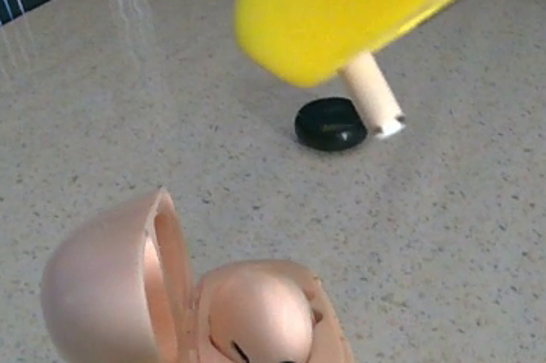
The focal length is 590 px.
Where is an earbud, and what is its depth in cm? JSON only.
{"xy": [260, 316], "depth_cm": 6.9}
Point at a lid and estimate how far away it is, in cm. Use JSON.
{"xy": [117, 277], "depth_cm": 6.5}
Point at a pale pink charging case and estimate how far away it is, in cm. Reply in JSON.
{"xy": [125, 312], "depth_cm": 6.4}
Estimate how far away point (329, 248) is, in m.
0.308
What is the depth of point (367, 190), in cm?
34.5
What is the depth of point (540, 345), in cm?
24.7
